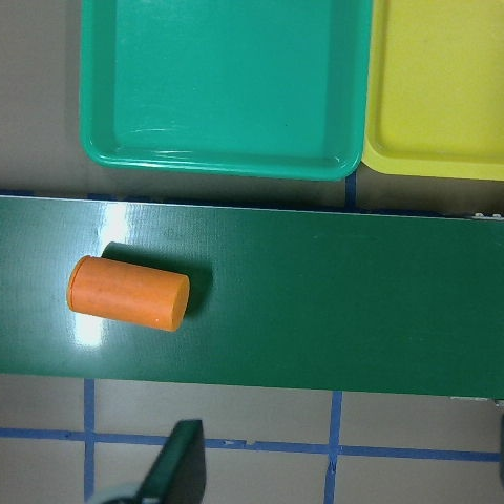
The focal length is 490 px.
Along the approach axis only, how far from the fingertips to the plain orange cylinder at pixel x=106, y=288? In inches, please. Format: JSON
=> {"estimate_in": 8.6}
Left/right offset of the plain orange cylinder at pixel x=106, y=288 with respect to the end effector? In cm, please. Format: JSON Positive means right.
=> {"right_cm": -17.2}
